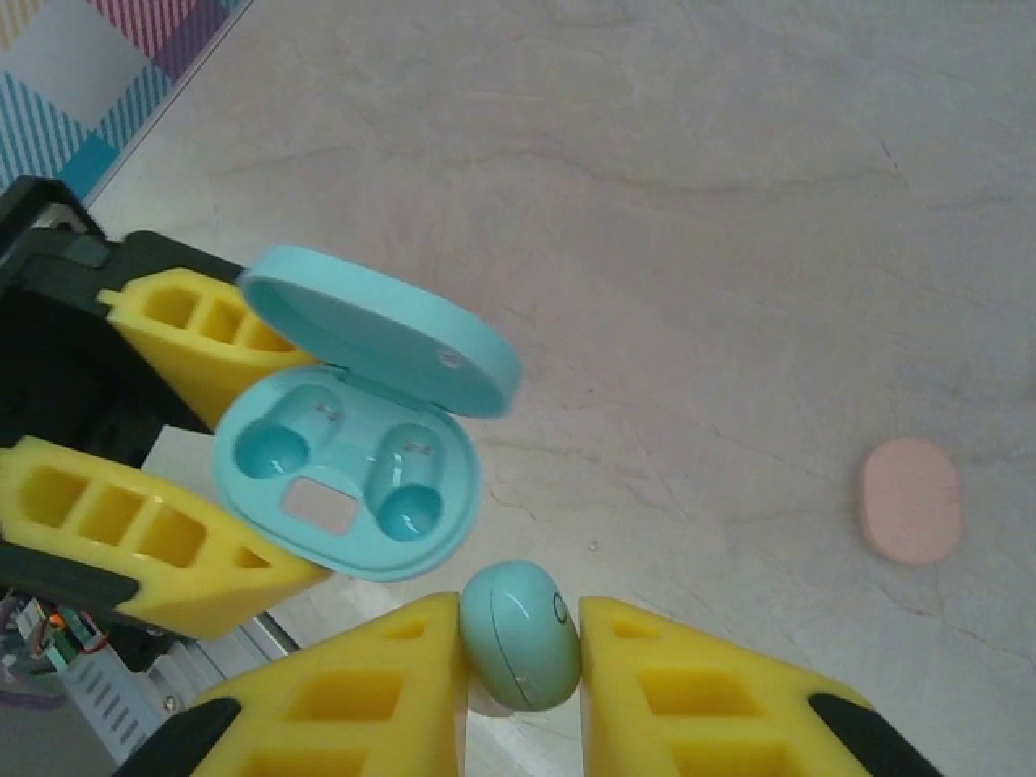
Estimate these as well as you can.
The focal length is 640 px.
| the light blue earbud width across | 0.014 m. |
| max dimension of the light blue earbud | 0.020 m. |
